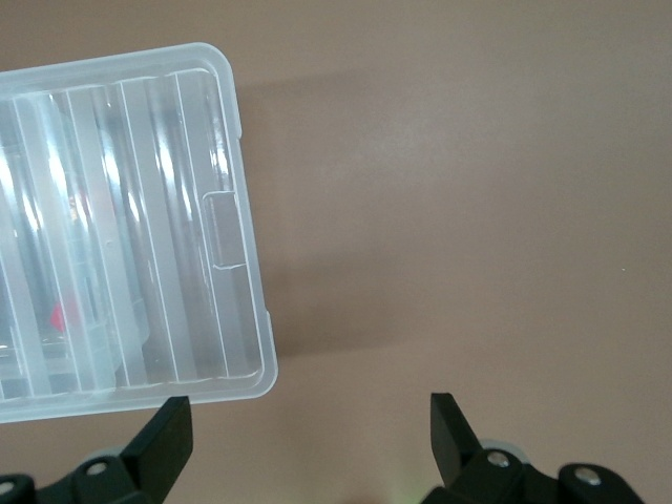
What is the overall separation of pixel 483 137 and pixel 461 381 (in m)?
0.382

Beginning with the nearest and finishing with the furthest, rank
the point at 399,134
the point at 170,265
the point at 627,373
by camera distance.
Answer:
the point at 170,265 → the point at 399,134 → the point at 627,373

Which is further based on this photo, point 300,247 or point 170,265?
point 300,247

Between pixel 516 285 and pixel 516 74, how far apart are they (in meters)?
0.311

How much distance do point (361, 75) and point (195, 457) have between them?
0.676m

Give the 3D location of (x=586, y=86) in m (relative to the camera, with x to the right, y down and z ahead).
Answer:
(0.357, -0.241, 0.580)

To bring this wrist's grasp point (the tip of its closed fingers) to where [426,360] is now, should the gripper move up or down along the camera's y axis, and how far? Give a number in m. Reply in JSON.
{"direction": "down", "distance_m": 0.111}

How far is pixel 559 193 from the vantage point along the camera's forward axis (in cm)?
60.3

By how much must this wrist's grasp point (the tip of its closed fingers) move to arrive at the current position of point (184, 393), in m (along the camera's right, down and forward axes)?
(-0.185, 0.118, 0.350)

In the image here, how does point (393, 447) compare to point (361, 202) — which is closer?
point (361, 202)

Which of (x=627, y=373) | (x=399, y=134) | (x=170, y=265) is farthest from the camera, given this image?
(x=627, y=373)

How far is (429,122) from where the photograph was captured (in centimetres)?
59.5

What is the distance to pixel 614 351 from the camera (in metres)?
0.634

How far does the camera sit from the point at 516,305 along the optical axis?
0.630 m

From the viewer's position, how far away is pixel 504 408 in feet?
2.150

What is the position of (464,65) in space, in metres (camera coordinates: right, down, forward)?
(0.181, -0.271, 0.582)

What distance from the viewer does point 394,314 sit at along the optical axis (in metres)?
0.639

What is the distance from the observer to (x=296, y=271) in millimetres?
635

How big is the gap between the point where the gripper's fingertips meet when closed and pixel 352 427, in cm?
55.6

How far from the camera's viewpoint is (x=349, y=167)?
0.609 m

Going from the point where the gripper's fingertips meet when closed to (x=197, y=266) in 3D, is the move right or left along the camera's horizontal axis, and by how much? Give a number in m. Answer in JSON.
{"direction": "left", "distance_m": 0.182}

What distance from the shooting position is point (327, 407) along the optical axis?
26.22 inches

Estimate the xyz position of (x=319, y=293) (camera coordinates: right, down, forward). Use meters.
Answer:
(-0.030, 0.062, 0.639)

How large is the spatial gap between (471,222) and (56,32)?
2.232ft

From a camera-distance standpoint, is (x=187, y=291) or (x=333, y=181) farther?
(x=333, y=181)

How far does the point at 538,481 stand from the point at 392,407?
1.946 ft

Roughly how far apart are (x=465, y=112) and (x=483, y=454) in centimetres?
56.9
